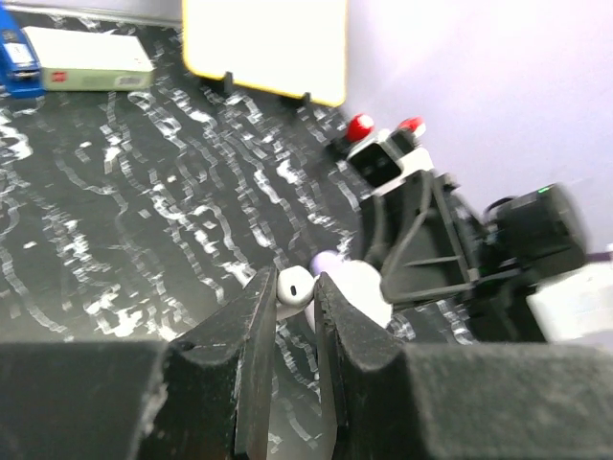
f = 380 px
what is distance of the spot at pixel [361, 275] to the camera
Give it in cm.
23.6 cm
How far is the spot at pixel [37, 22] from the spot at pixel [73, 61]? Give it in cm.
11.2 cm
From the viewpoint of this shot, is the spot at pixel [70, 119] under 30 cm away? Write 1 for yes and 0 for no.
0
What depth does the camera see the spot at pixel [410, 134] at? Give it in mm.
335 mm
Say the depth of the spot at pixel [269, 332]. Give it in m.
0.113 m
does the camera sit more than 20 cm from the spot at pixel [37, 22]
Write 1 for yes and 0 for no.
1
